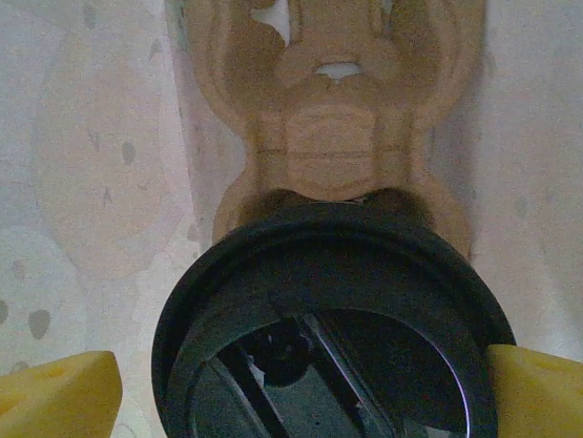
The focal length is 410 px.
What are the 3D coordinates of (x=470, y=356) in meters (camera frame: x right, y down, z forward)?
(0.035, 0.027, 0.079)

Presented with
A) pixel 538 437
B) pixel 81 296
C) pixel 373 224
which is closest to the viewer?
pixel 538 437

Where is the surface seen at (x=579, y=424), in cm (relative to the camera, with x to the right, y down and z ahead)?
(4.4, 3.2, 6.3)

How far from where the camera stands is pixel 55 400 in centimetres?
7.2

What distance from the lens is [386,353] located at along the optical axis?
0.08 meters

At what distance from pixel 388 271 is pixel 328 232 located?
0.02 m

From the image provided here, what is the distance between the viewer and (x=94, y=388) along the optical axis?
84mm

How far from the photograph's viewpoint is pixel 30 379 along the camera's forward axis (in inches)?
3.03

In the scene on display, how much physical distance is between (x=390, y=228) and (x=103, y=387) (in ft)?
0.23

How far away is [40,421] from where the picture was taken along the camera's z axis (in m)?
0.07

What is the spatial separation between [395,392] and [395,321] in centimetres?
1.6

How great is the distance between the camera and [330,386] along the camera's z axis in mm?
87

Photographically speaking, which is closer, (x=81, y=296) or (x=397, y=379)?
(x=397, y=379)

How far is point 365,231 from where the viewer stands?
0.311 ft

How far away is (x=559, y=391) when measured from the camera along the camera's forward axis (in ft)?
0.22

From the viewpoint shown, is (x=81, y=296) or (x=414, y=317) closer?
(x=414, y=317)

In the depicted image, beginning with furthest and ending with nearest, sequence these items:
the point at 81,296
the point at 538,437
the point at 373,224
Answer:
1. the point at 81,296
2. the point at 373,224
3. the point at 538,437

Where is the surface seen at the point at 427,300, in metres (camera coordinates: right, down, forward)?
(0.027, 0.016, 0.082)

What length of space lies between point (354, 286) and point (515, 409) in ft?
0.13

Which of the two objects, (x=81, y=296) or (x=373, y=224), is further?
(x=81, y=296)

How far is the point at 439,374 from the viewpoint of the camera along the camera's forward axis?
83mm

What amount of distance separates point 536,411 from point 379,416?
0.03 metres
